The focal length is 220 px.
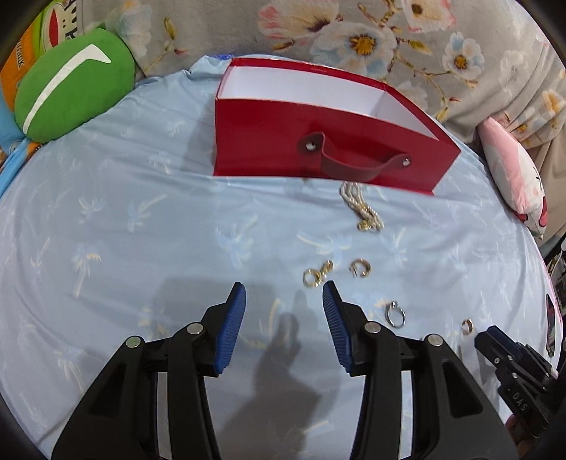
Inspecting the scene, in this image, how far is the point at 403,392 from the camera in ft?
0.381

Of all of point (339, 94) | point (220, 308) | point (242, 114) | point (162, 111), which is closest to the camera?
point (220, 308)

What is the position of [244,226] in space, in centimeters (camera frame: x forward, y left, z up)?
(19.1, 3.4, 0.3)

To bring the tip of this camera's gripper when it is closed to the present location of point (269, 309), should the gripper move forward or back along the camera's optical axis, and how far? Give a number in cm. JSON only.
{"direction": "forward", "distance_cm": 1.9}

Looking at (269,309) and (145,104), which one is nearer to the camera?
(269,309)

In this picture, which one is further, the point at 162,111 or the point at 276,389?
the point at 162,111

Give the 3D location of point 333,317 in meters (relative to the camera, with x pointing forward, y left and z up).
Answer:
(0.095, -0.024, -0.041)

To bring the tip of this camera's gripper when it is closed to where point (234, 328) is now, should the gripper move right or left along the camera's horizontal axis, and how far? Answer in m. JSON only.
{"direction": "left", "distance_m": 0.022}

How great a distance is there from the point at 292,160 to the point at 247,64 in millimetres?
251

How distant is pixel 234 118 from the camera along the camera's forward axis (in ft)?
0.573

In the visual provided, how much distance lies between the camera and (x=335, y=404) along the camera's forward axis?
0.111 m

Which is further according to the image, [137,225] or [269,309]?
[137,225]

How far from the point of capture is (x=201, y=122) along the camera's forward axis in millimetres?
298

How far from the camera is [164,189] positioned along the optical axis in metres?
0.204

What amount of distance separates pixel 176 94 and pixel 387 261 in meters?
0.457

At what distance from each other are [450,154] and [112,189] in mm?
433

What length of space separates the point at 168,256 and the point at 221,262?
46 mm

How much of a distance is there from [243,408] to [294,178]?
22.3cm

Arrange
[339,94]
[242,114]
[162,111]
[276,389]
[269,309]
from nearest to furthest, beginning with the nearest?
[276,389] < [269,309] < [242,114] < [162,111] < [339,94]

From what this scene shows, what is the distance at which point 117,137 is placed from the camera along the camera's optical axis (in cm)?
25.5

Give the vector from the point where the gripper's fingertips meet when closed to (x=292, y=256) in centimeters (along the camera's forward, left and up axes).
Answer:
(5.0, -0.8, 1.3)

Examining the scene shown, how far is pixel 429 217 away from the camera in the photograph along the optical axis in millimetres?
247

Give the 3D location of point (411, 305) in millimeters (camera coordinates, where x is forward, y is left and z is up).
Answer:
(166, -118, -69)

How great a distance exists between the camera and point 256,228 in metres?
0.193

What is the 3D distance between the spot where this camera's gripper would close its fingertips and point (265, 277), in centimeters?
3.7

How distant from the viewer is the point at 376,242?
0.670ft

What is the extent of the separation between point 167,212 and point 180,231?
1.17 inches
